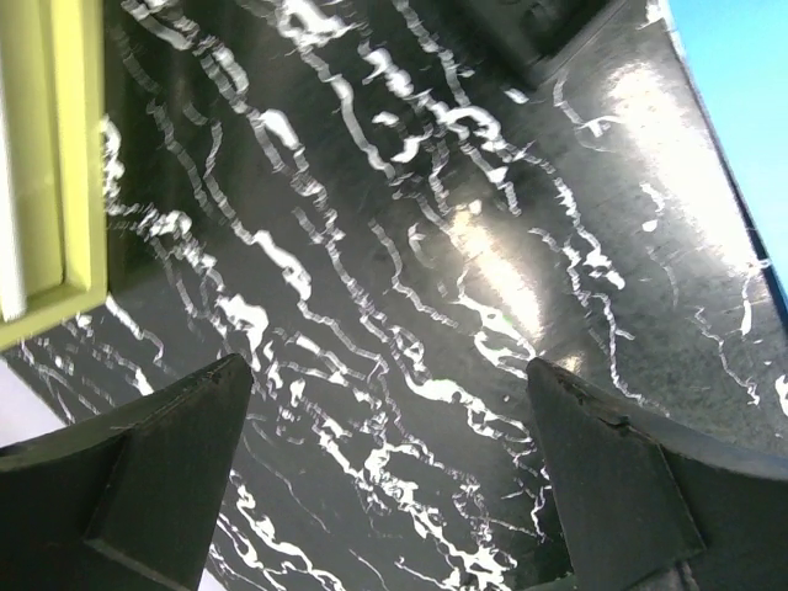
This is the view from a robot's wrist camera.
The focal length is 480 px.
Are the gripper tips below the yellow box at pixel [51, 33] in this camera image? yes
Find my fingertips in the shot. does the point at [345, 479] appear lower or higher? lower
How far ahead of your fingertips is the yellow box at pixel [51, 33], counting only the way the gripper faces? approx. 204 mm
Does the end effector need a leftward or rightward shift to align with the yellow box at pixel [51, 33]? left
